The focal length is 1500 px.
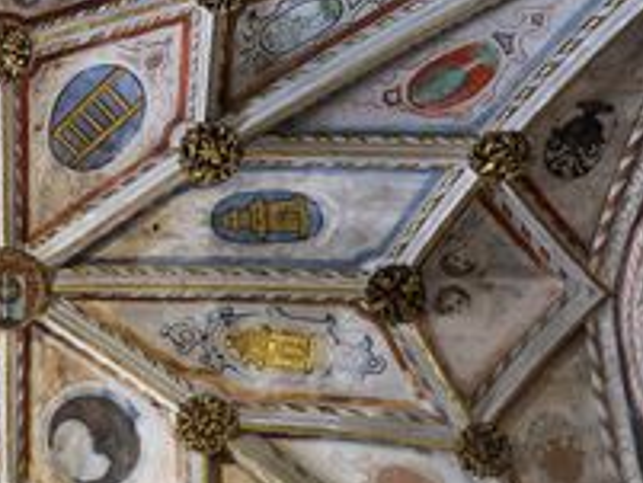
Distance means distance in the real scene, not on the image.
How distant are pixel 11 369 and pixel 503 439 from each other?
12.1 feet

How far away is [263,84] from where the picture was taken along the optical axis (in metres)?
10.6

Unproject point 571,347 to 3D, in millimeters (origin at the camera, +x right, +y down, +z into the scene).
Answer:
(1753, 762, 11176)

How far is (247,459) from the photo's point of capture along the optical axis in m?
11.4

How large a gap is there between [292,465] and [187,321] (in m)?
1.36

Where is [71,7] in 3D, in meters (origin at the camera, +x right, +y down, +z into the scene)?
(-1.71, -1.62, 10.26)

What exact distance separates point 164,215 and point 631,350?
339cm

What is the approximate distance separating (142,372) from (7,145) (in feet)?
6.70

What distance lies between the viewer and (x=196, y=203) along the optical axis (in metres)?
11.1

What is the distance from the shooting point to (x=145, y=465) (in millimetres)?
11588

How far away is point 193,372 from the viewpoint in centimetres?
1158

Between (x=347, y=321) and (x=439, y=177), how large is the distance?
1.37 metres

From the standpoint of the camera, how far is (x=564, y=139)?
10542mm

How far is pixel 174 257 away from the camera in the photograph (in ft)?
37.2

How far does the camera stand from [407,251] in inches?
443

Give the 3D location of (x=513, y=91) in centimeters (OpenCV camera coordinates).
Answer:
(125, -100, 1044)

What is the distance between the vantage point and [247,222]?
36.9ft

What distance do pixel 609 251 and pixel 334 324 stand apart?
2.07m
